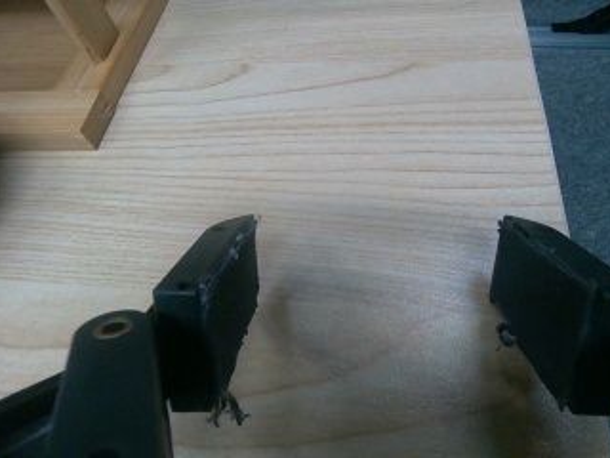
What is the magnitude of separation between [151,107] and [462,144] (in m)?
0.11

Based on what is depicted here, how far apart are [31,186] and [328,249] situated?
0.352 ft

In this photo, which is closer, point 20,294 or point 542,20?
point 20,294

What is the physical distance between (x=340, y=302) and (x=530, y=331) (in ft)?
0.16

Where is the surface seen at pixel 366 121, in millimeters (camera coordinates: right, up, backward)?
(21, 37, -141)

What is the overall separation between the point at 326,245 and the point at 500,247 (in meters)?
0.05

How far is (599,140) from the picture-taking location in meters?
0.85

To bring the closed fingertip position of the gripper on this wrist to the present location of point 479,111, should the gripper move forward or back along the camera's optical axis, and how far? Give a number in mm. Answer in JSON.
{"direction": "forward", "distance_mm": 25}

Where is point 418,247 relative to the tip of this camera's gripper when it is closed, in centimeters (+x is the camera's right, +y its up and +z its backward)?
(1.5, 0.1, -0.4)

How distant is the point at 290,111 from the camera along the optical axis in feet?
0.49

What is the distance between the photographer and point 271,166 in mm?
138

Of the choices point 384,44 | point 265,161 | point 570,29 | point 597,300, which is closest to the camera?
point 597,300

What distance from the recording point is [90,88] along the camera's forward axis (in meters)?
0.15

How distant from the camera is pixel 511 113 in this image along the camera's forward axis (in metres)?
0.13

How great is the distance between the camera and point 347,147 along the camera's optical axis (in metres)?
0.14

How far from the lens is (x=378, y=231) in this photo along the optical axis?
4.70 inches

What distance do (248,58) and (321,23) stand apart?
34 mm

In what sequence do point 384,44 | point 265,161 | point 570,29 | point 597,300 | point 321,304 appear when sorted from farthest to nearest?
1. point 570,29
2. point 384,44
3. point 265,161
4. point 321,304
5. point 597,300

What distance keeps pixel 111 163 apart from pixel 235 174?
0.151 ft

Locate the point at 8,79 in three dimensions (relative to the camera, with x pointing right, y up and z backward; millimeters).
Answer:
(-118, 60, -173)

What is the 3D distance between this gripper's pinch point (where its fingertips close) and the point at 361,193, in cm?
2.3

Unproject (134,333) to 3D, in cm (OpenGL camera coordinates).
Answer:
(-2.6, -1.6, -6.4)

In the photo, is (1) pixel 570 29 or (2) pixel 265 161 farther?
(1) pixel 570 29

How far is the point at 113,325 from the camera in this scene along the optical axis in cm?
6.7

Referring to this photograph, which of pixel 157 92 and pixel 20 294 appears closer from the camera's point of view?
pixel 20 294

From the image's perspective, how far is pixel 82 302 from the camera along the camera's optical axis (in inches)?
4.82

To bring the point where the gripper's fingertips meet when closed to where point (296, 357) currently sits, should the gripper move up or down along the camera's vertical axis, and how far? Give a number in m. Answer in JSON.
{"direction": "down", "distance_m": 0.026}
